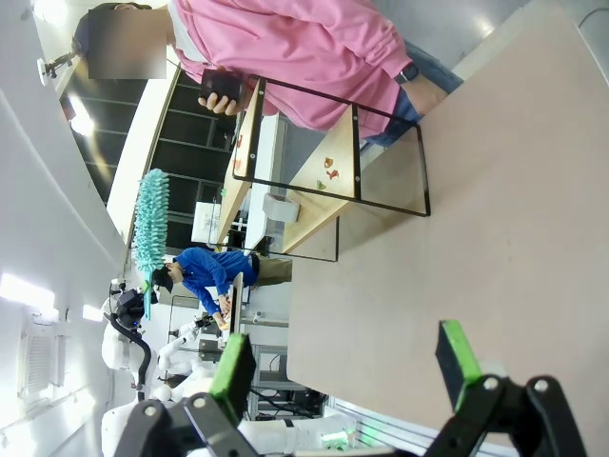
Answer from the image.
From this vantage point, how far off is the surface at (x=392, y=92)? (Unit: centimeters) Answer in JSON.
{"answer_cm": 74.1}
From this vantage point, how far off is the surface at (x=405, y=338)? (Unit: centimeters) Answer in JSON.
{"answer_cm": 60.8}
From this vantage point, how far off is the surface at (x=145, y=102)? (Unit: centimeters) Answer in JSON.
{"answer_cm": 492.2}
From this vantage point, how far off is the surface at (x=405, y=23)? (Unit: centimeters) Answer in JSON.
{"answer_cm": 197.6}
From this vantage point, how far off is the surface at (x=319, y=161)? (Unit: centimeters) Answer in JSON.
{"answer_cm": 67.2}
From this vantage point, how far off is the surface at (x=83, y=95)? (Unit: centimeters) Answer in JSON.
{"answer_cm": 472.8}
